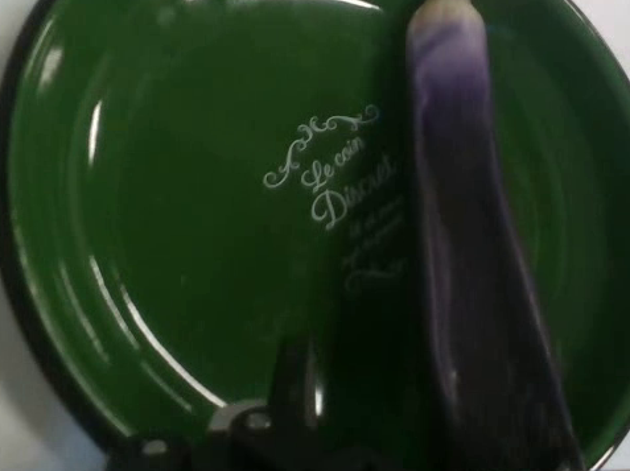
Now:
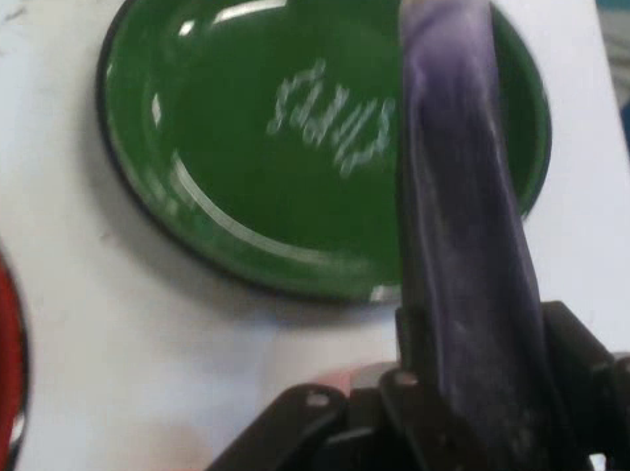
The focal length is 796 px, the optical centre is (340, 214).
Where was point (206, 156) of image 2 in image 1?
[157, 190]
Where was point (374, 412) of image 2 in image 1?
on the gripper
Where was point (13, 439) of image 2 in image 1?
out of view
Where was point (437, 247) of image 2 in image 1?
moved
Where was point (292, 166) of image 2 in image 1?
[279, 250]
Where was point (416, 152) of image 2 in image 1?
moved
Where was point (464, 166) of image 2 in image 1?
moved
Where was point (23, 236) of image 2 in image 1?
out of view
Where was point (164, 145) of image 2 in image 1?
[98, 153]
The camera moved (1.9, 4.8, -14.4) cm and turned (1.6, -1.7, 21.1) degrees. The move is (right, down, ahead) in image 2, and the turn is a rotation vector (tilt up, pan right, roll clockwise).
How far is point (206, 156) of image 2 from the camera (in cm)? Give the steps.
In image 1: (157, 190)
Lens distortion: small
Corrected for the turn = (157, 190) rotated by (-1.6, 1.7, -21.1) degrees = (189, 275)
Parallax in y = 275 − 156 = 119 px
Pixels from centre = 275 − 214 = 61 px
Depth = (focal length × move down − pixels from centre × move ahead) ÷ parallax = (796 × 4.8 − 61 × (-14.4)) ÷ 119 = (3820.8 − (-878.4)) ÷ 119 = 4699.2 ÷ 119 = 39.5 cm
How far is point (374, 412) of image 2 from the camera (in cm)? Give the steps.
In image 1: it moves with the camera, so can't triangulate
Depth ≈ 13.7 cm
